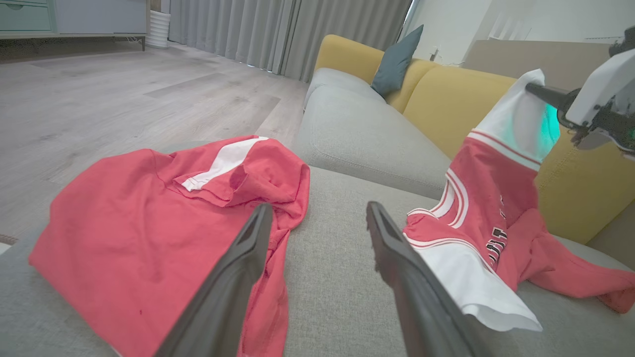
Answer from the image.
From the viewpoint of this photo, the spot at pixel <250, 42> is three hundred twenty-six centimetres away.
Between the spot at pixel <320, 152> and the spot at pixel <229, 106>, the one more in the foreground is the spot at pixel <320, 152>.
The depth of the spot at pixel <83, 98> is one hundred nineteen centimetres.
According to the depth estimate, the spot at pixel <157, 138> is one hundred eight centimetres from the camera.
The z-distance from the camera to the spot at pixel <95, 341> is fifteen centimetres.
